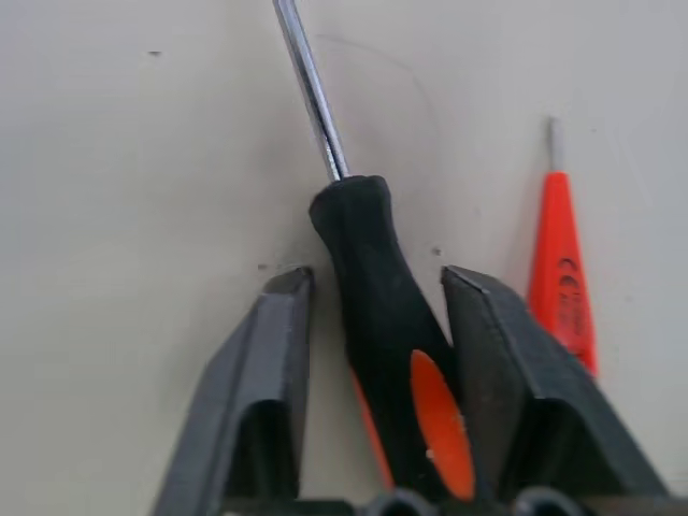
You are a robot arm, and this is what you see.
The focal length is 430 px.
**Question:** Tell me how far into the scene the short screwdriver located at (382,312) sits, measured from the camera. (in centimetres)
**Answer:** Approx. 9.0 cm

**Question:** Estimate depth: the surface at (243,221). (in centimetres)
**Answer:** Approx. 10.2 cm

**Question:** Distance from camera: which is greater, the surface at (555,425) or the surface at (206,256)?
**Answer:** The surface at (206,256)

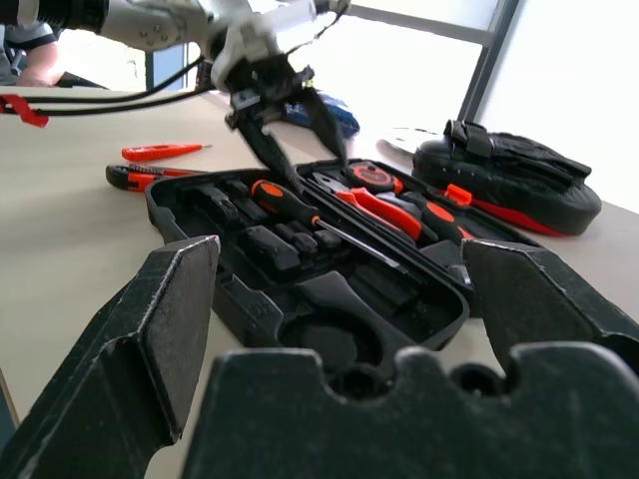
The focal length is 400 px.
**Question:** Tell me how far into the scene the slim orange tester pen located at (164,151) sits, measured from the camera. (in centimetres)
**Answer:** Approx. 41.2 cm

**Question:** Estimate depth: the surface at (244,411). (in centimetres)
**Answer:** Approx. 4.6 cm

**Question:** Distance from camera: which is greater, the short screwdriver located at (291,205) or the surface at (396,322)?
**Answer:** The short screwdriver located at (291,205)

